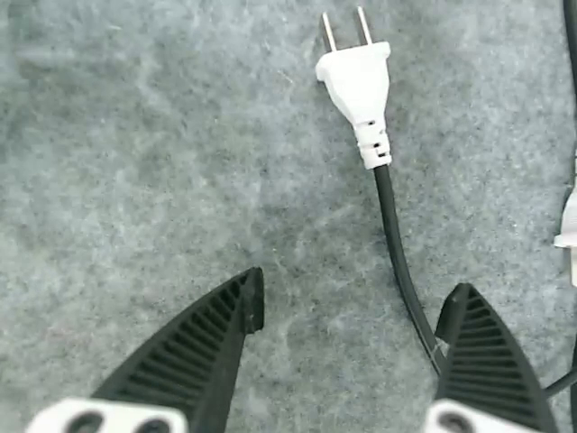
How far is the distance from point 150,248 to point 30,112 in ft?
0.186

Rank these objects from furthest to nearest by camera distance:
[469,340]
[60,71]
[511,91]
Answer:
[511,91] > [60,71] > [469,340]

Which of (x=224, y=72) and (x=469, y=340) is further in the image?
(x=224, y=72)

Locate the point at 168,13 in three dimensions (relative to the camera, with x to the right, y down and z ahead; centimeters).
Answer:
(-3.8, -6.5, 13.6)

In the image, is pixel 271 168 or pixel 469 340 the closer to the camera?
pixel 469 340

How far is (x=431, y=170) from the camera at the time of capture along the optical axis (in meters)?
0.154

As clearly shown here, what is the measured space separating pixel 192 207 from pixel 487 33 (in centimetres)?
12.9

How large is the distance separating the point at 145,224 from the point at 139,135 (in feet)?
0.096

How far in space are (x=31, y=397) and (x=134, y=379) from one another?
0.072 m

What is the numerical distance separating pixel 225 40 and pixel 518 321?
0.497ft

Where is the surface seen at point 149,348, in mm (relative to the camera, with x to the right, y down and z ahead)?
(-30, 30, 91)

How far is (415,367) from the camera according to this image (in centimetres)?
15.1

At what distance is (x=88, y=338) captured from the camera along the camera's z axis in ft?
0.435

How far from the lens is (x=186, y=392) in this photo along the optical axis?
83 millimetres

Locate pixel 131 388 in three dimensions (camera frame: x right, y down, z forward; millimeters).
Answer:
(-30, 35, 81)

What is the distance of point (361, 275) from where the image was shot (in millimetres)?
148

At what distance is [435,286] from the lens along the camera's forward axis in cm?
15.4

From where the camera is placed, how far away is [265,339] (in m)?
0.142

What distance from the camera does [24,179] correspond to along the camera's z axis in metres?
0.130

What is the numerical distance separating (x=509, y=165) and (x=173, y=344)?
0.456ft

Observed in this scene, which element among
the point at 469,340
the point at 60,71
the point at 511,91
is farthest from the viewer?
the point at 511,91

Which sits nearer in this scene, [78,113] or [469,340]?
[469,340]

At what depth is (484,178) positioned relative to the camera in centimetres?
15.8
